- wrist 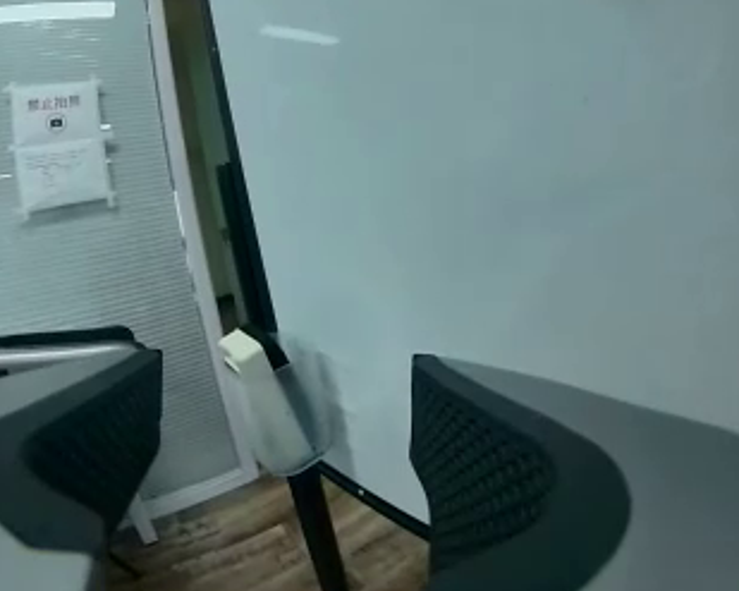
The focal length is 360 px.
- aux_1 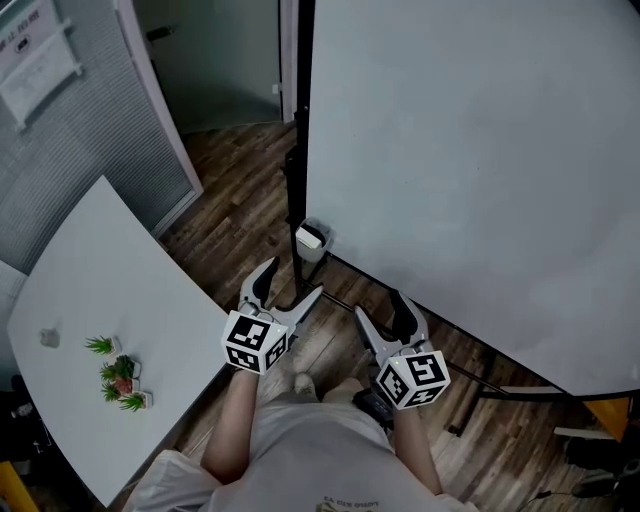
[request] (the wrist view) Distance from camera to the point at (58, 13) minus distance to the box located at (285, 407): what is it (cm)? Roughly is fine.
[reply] The difference in camera distance, the point at (58, 13) minus the box located at (285, 407), is 43cm.
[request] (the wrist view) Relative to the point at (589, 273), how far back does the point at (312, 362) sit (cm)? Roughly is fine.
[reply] The additional distance from the camera to the point at (312, 362), beyond the point at (589, 273), is 15cm.
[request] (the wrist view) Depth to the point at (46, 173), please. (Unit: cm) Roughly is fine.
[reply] From the lens, the point at (46, 173) is about 82cm away.
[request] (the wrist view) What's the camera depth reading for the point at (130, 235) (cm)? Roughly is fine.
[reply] The z-distance from the camera to the point at (130, 235) is 106cm.
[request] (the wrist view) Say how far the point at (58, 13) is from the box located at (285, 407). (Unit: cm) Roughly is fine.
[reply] The distance separating the point at (58, 13) and the box located at (285, 407) is roughly 153cm.
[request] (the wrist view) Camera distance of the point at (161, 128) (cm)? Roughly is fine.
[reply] The range from the camera to the point at (161, 128) is 106cm.
